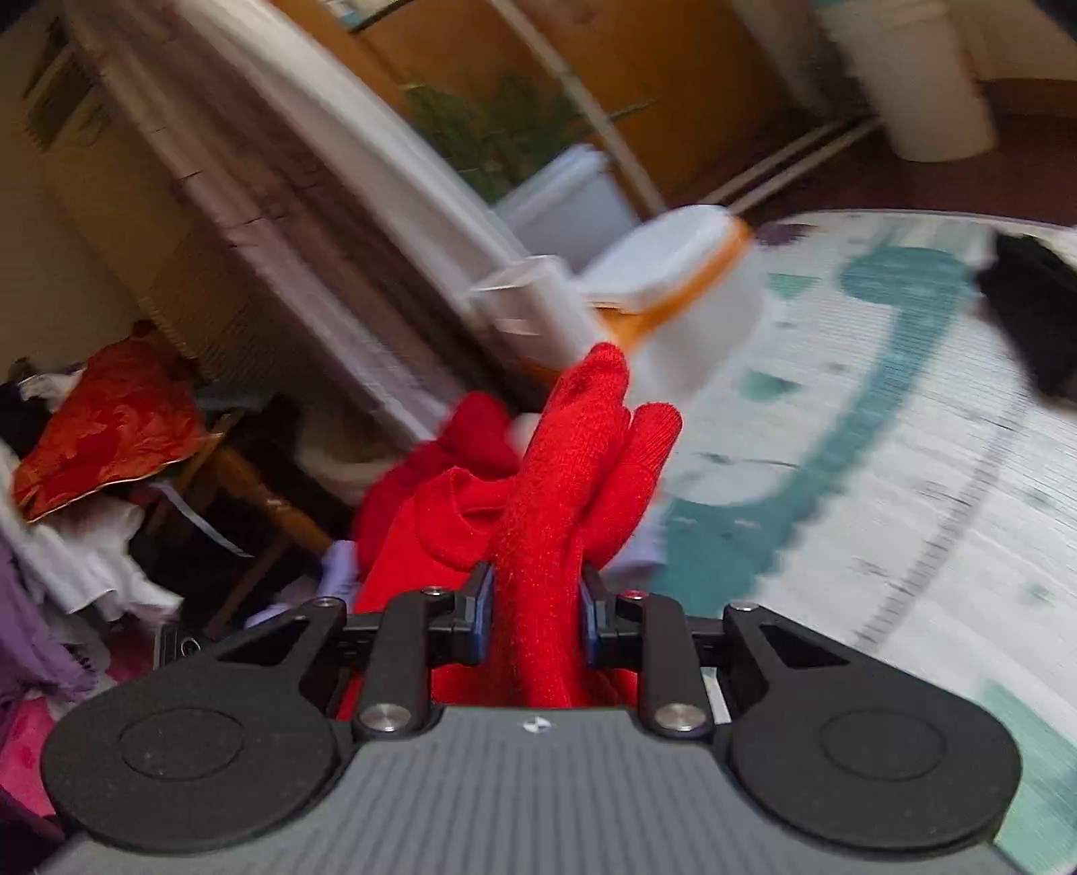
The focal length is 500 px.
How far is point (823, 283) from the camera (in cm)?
66.1
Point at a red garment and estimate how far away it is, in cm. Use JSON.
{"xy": [472, 441], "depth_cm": 48.3}
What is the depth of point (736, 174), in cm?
112.8
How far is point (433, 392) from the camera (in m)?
0.743
